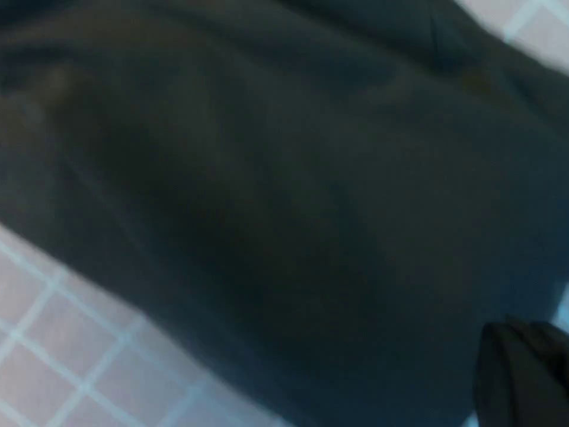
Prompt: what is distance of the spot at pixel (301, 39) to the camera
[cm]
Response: 25.8 cm

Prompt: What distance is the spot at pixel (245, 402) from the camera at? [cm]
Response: 29.7 cm

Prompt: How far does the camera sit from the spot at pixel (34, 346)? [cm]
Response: 30.8 cm

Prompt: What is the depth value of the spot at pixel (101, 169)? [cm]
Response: 27.6 cm

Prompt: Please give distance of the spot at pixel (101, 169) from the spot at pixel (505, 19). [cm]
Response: 21.3 cm

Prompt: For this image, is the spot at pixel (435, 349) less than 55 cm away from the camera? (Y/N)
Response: Y

